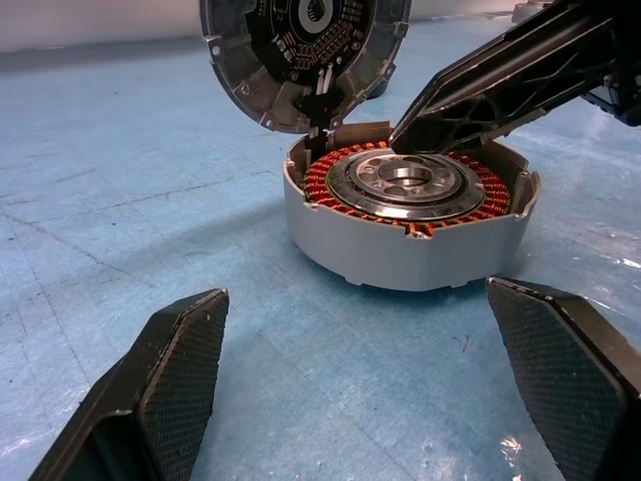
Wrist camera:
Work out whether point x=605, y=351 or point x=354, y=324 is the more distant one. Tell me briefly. Point x=354, y=324 is more distant.
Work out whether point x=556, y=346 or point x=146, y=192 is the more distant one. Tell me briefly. Point x=146, y=192 is more distant.
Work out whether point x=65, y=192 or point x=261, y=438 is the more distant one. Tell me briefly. Point x=65, y=192 is more distant.
